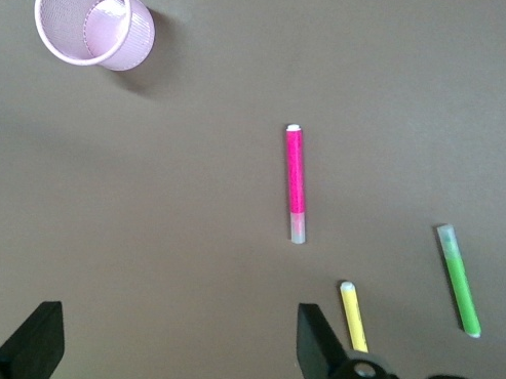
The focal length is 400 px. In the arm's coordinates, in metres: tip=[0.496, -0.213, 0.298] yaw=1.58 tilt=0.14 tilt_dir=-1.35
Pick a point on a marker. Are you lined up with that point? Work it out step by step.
Marker: at (444, 232)
Where the gripper would land: (231, 201)
Error right in the image: about 0.231 m
Error up in the image: about -0.031 m
Image right, in the arm's axes = (cos(yaw), sin(yaw)) = (cos(1.58), sin(1.58)) = (-0.009, 1.000)
Image up, in the arm's axes = (-sin(yaw), cos(yaw)) = (-1.000, -0.009)
Move = error right * image right + error up * image up = 0.231 * (-0.009, 1.000) + (-0.031) * (-1.000, -0.009) = (0.029, 0.231) m
Goal = tip + move = (0.496, -0.213) + (0.029, 0.231) = (0.525, 0.018) m
Distance to move = sqrt(0.029^2 + 0.231^2) = 0.233 m
Lined up (within 0.02 m)? 0.233 >= 0.02, so no
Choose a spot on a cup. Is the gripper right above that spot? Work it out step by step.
Cup: at (91, 24)
Where the gripper would land: (231, 201)
Error right in the image: about -0.150 m
Error up in the image: about 0.201 m
Image right, in the arm's axes = (cos(yaw), sin(yaw)) = (cos(1.58), sin(1.58)) = (-0.009, 1.000)
Image up, in the arm's axes = (-sin(yaw), cos(yaw)) = (-1.000, -0.009)
Move = error right * image right + error up * image up = -0.150 * (-0.009, 1.000) + 0.201 * (-1.000, -0.009) = (-0.200, -0.152) m
Goal = tip + move = (0.496, -0.213) + (-0.200, -0.152) = (0.296, -0.365) m
Distance to move = sqrt((-0.200)^2 + (-0.152)^2) = 0.251 m
Lined up (within 0.02 m)? 0.251 >= 0.02, so no
